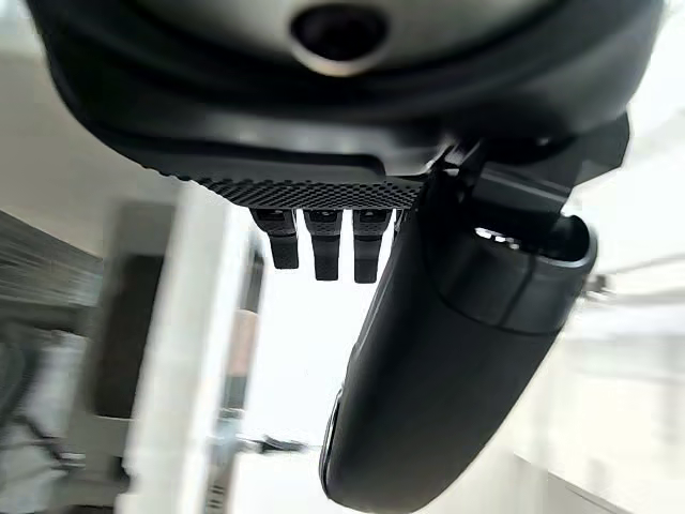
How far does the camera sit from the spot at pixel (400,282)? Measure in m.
~0.065 meters.
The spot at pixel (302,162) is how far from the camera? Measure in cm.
~5.9 centimeters.
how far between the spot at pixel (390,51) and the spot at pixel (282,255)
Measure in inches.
~5.3 inches.
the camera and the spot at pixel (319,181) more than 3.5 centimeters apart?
Yes.
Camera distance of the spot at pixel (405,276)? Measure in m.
~0.064 meters.
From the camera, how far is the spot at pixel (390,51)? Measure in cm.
~4.3 centimeters.
